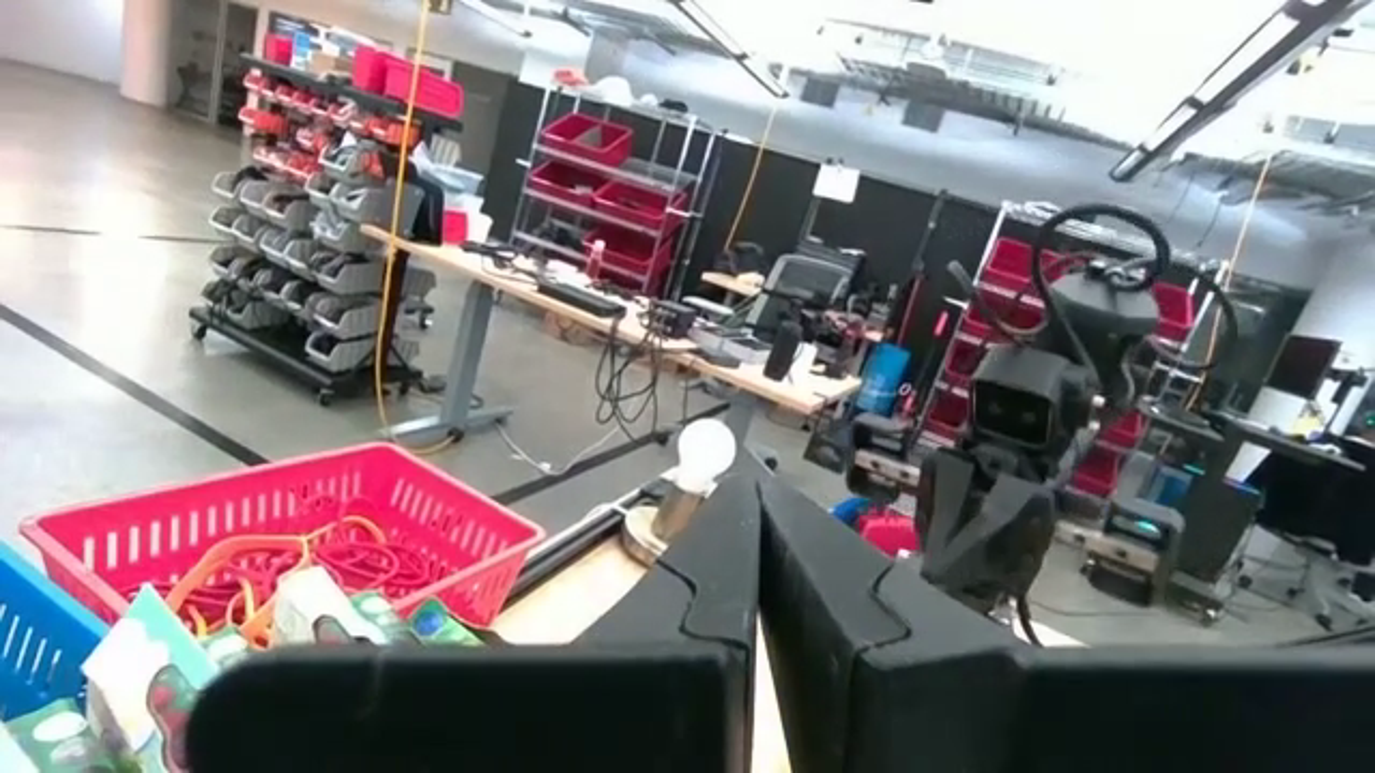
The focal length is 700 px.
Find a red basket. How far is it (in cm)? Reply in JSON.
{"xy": [589, 138], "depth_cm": 513.5}
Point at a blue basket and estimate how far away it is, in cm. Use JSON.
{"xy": [50, 625], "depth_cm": 20.7}
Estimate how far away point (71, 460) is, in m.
1.985
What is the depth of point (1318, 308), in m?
3.957
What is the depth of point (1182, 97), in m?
3.546
